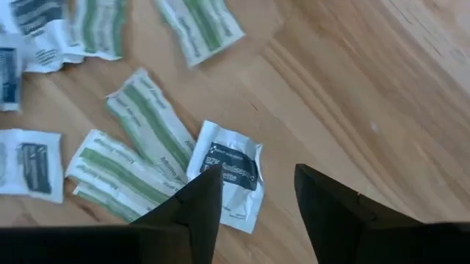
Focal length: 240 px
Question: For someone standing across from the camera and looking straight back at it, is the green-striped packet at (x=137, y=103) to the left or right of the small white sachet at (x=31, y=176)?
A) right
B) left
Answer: B) left

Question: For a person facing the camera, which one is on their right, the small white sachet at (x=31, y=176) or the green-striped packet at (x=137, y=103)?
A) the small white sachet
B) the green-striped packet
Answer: A) the small white sachet

